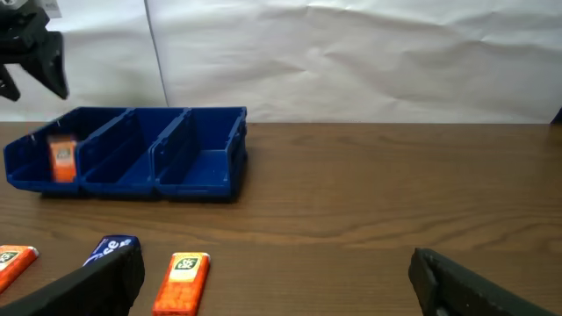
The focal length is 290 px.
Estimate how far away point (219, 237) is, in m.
0.337
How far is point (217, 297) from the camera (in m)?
0.269
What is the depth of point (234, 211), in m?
0.375
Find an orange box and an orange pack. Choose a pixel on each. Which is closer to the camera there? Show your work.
Orange box: at (178, 298), depth: about 25.1 cm
Orange pack: at (18, 255), depth: about 29.5 cm
Depths: 25.1 < 29.5
Answer: orange box
